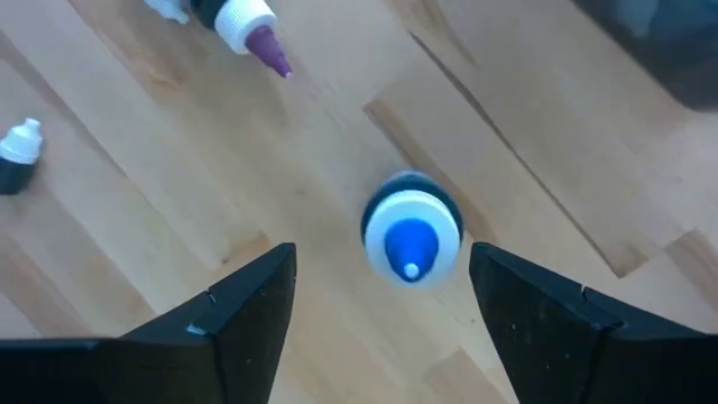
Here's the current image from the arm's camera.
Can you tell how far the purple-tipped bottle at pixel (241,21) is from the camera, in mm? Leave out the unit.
170
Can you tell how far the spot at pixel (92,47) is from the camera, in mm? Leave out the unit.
213
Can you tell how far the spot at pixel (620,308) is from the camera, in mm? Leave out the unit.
68
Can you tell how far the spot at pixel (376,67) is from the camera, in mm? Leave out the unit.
193
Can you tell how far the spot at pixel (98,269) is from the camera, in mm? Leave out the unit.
231
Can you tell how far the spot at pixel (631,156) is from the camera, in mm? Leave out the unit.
182
